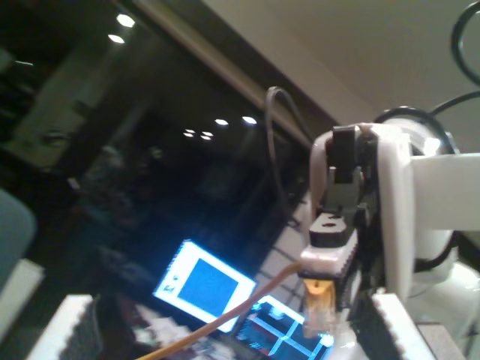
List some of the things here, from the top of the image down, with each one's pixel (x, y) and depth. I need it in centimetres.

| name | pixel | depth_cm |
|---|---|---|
| lit computer monitor | [195, 282] | 253.3 |
| lit computer monitor | [271, 328] | 274.6 |

